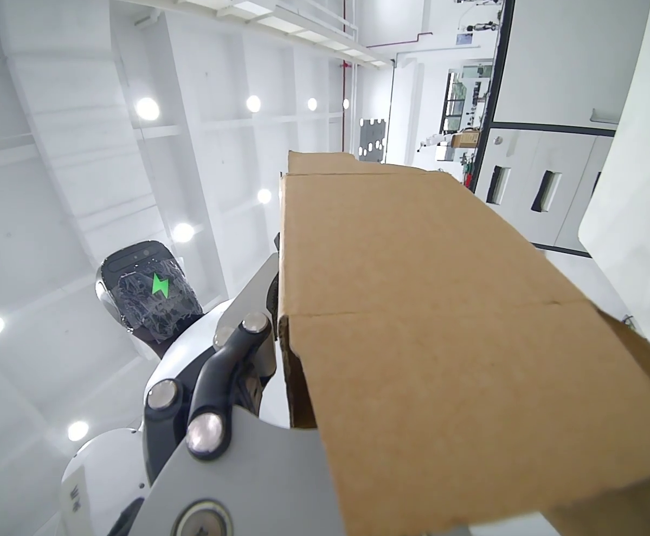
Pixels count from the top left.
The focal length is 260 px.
Depth check: which is nearer the camera, the carton near (433, 317) or point (243, 238)? Tell me briefly.

That would be the carton near (433, 317).

When you look at this picture and think about how far things are from the camera, which would you say is nearer, point (66, 197) or point (106, 340)? Tell me briefly.

Point (66, 197).

Estimate the distance between the camera and point (183, 25). I need it in feet. Tell me briefly.

I'd say 11.2 ft.

Tell which is farther away: point (128, 183) or point (173, 242). Tell me briefly.

Point (173, 242) lies farther out.

Can you tell how far point (339, 40) is from the camera in feet? Tell me briefly.

About 17.3 ft from the camera.

Roughly how far is point (66, 197) from the carton near (433, 317) in the actual scene in feet? Tell me briefly.

About 13.7 ft.

